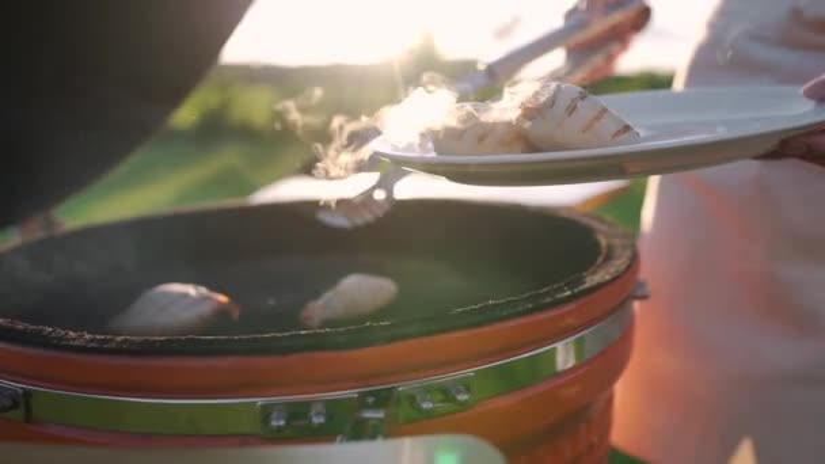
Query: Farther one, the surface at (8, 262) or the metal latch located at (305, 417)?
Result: surface at (8, 262)
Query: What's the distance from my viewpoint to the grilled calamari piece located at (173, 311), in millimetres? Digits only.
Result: 916
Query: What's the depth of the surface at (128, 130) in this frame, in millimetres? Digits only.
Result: 1004
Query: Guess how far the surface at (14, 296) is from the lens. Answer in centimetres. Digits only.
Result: 95.2
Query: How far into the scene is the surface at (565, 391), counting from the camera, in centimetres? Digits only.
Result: 86.8
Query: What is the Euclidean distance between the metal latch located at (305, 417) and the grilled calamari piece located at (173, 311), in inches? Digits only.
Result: 5.9
